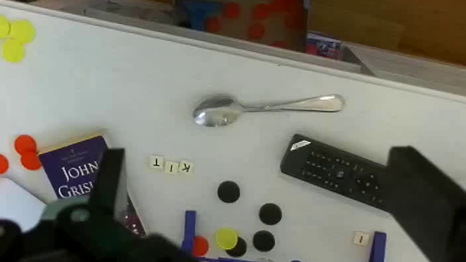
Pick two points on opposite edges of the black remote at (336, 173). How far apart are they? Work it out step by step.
Physical span ≈ 5.7 cm
Edges: (330, 191), (345, 151)
Span in the image = √((345 - 330)² + (191 - 151)²) = 43 px
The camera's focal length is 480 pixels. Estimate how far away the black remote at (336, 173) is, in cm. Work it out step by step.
Distance from the camera = focal length × physical span / span in the image = 480 × 5.7 / 43 = 63.6 cm
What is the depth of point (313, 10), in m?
1.175
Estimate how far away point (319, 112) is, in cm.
62.6
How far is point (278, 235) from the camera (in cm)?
69.8
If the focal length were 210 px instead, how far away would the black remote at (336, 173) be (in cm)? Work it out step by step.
Distance from the camera = focal length × physical span / span in the image = 210 × 5.7 / 43 = 27.8 cm
